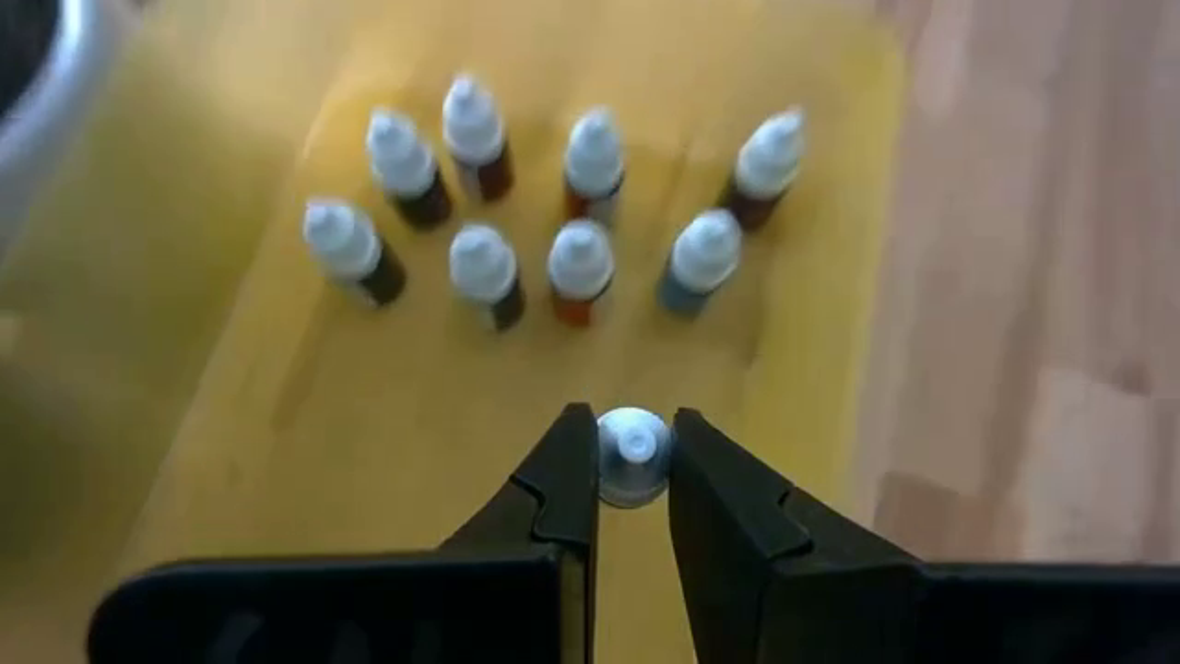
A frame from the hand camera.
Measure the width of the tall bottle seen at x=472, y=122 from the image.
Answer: 1.7 centimeters
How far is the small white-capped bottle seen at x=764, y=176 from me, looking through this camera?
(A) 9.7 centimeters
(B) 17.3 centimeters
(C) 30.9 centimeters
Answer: B
